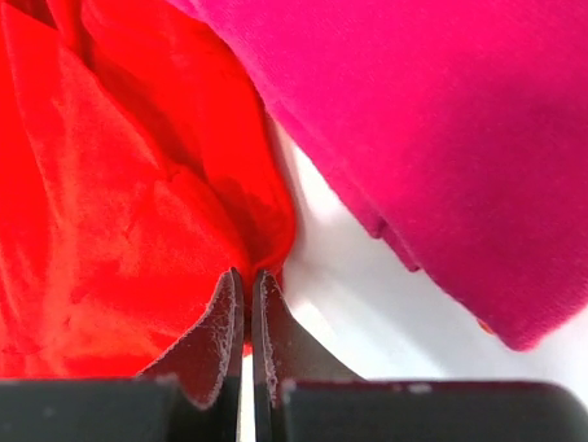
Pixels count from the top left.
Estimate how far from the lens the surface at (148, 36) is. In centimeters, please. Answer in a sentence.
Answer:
Relative to the camera, the surface at (148, 36) sits at a depth of 18.7 cm.
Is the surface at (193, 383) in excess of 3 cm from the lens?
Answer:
Yes.
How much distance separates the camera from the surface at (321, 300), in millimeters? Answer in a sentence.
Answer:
The distance from the camera to the surface at (321, 300) is 159 mm.
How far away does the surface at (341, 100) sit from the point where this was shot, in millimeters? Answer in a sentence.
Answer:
The camera sees the surface at (341, 100) at a depth of 91 mm.
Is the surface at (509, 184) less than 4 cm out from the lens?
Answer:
No.
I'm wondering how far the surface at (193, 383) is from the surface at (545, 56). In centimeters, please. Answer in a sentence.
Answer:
Measured in 3D, the distance from the surface at (545, 56) to the surface at (193, 383) is 6.8 cm.
